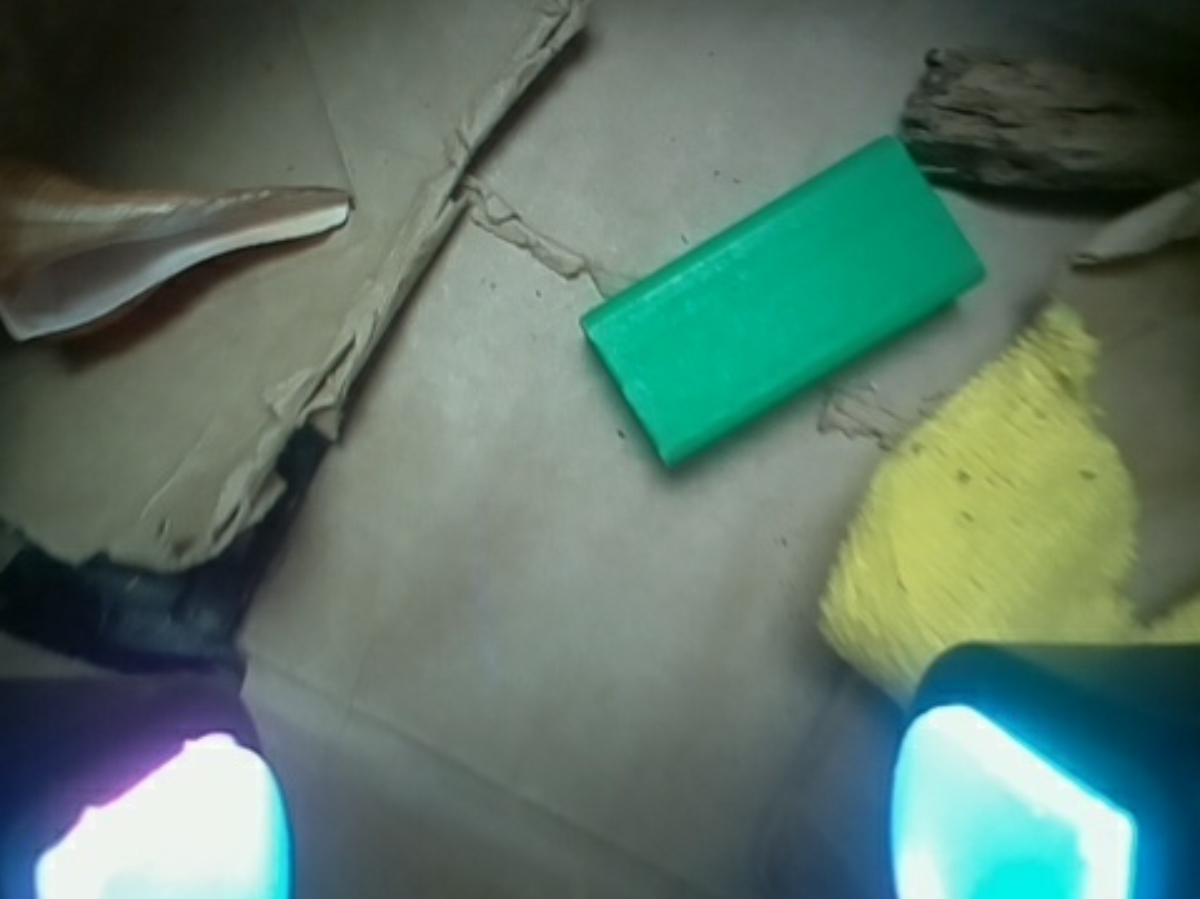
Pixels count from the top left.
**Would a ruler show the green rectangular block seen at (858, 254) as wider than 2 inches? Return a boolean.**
False

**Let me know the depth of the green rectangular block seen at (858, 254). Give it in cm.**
13.3 centimetres, roughly.

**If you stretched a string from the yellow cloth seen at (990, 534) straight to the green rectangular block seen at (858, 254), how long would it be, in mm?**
Roughly 48 millimetres in a straight line.

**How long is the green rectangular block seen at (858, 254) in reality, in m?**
It's 0.060 metres long.

